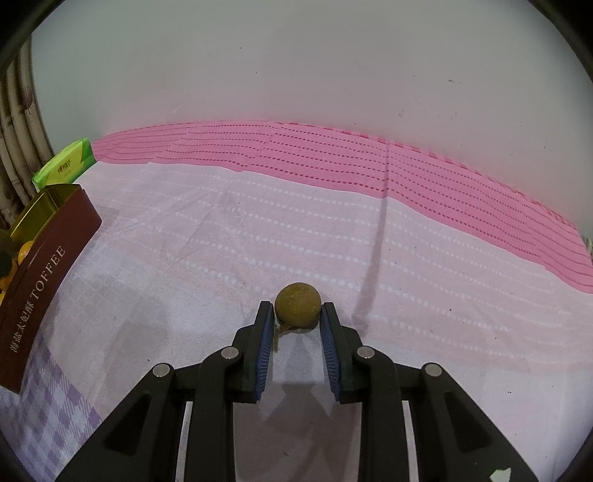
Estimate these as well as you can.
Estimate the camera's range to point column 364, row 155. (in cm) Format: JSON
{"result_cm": 24.7}
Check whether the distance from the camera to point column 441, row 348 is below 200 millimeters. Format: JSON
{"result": true}
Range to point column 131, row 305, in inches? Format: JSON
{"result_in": 5.0}
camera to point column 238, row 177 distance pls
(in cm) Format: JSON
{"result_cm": 21.5}
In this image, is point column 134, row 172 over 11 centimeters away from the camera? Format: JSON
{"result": true}
